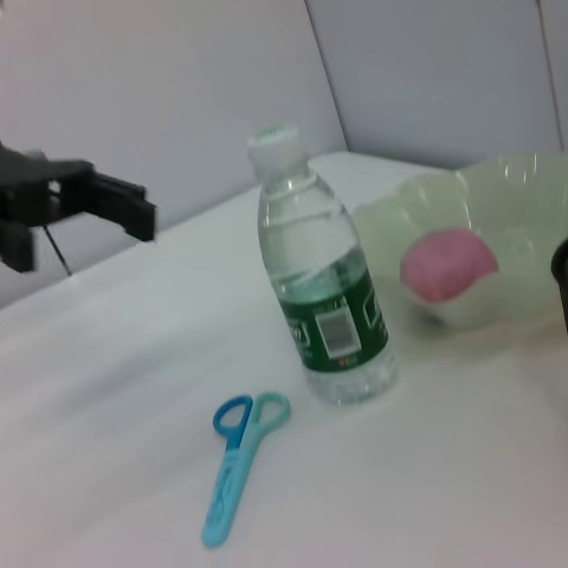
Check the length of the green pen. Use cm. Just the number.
Green pen not found
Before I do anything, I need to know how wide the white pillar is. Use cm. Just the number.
Not visible
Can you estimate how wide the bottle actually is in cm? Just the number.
5.7
